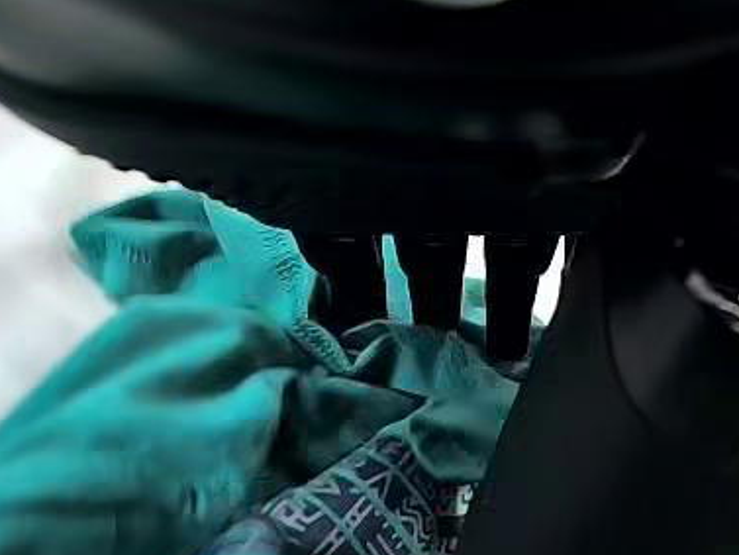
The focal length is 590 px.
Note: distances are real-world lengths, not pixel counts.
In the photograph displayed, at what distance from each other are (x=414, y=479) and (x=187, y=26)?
0.09 metres

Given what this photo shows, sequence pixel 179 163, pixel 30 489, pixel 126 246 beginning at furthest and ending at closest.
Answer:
pixel 126 246 > pixel 30 489 > pixel 179 163

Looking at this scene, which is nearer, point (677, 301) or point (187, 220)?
point (677, 301)

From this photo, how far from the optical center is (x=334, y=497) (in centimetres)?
11.2

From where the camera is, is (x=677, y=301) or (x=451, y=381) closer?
(x=677, y=301)

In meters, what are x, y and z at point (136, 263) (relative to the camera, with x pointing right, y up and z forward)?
(-0.067, 0.003, 0.196)

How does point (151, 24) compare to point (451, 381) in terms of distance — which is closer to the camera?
point (151, 24)

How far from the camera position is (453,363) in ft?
0.46

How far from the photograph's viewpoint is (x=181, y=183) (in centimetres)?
7.6

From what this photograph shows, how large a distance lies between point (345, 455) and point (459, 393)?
31 millimetres

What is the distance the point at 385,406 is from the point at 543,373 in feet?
0.25

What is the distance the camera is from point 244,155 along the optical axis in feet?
0.22

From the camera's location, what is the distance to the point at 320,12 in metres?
0.05

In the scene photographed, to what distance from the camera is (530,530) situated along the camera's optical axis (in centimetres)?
6.3

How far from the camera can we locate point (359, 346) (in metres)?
0.15

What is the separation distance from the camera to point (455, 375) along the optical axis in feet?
0.45

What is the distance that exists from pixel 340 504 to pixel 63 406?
49 mm

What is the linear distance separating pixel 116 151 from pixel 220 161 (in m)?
0.01

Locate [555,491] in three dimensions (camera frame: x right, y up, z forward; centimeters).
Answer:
(2.0, -2.3, 6.0)

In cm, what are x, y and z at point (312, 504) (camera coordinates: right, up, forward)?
(-1.1, -4.3, 11.2)

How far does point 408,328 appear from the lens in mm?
149

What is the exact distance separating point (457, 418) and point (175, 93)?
8.5 cm

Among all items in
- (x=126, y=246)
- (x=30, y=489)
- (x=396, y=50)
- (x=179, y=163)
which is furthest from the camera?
(x=126, y=246)
